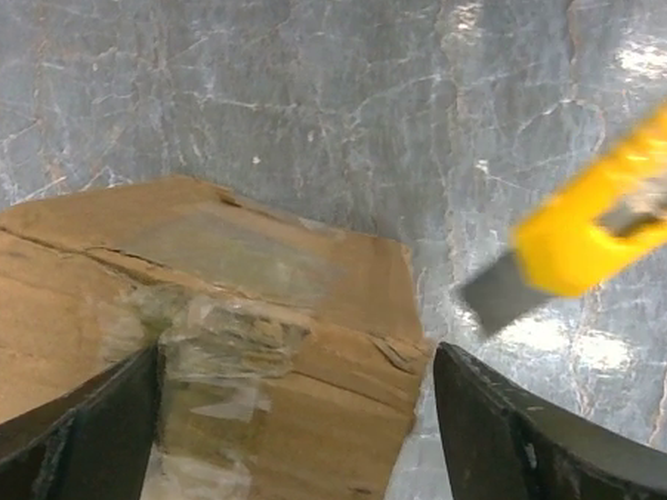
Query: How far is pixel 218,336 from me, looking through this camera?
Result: approx. 12.8 centimetres
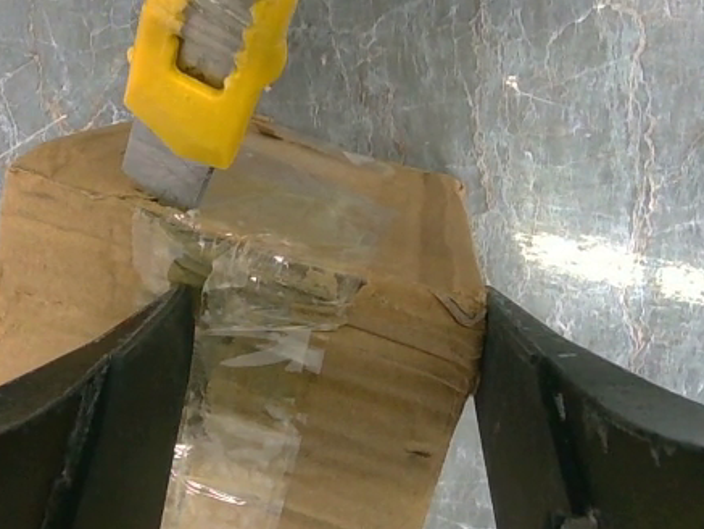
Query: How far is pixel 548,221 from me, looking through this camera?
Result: approx. 25.4 centimetres
